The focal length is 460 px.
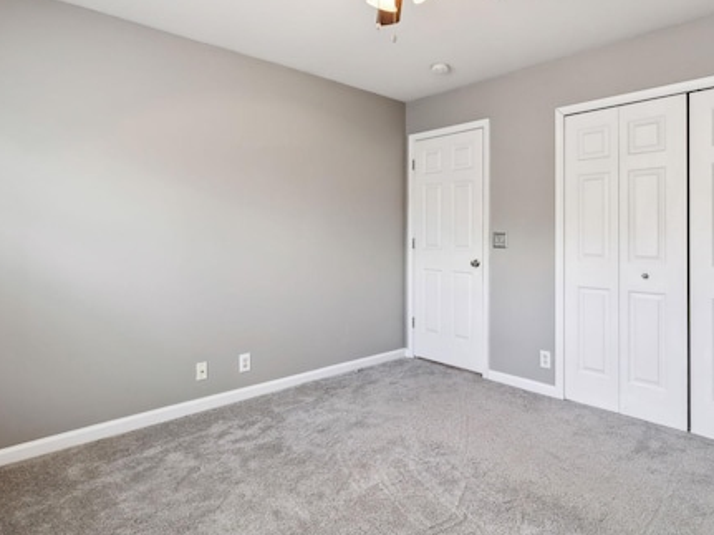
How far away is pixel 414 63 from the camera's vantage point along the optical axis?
3.34 meters

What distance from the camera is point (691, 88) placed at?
8.57ft

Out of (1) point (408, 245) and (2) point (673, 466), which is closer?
(2) point (673, 466)

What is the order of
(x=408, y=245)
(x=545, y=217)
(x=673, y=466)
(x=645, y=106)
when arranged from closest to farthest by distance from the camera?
(x=673, y=466), (x=645, y=106), (x=545, y=217), (x=408, y=245)

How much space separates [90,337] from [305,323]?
1480mm

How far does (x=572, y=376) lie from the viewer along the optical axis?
3283mm

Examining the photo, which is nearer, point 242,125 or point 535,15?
point 535,15

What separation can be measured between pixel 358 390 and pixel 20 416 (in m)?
2.04

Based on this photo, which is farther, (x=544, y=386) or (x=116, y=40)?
(x=544, y=386)

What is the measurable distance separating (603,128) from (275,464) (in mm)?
2913

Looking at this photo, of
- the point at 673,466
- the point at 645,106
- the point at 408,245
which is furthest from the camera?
the point at 408,245

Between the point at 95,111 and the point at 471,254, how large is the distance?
2848mm

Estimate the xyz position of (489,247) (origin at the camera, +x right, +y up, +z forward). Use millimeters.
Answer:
(1083, 170, 3723)

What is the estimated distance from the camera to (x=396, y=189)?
4.31 meters

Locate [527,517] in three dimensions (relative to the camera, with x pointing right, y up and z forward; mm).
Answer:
(722, -1046, 1996)

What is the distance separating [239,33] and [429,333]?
287 cm

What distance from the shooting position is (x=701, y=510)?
2022 millimetres

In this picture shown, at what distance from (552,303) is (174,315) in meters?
2.61

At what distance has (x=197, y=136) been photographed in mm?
3065

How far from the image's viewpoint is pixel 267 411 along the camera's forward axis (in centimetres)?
317

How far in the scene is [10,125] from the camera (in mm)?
2441

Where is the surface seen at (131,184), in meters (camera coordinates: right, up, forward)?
(-1.35, 0.51, 2.83)

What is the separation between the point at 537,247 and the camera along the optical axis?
343 centimetres
